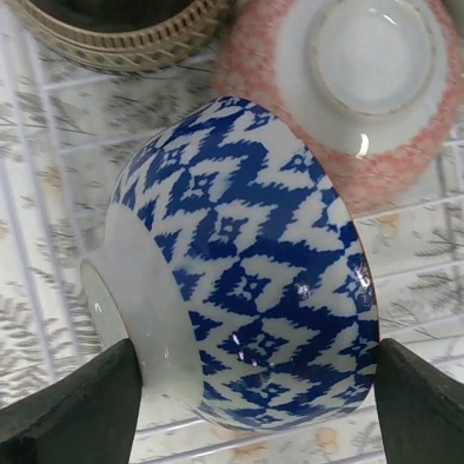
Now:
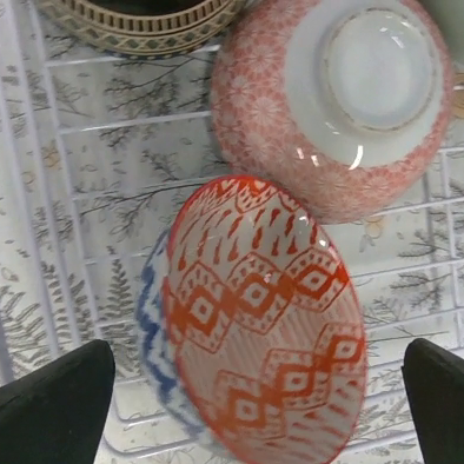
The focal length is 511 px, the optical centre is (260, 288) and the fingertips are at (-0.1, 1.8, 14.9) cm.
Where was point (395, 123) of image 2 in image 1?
[393, 105]
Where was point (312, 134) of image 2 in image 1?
[308, 125]
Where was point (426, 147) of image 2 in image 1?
[433, 129]
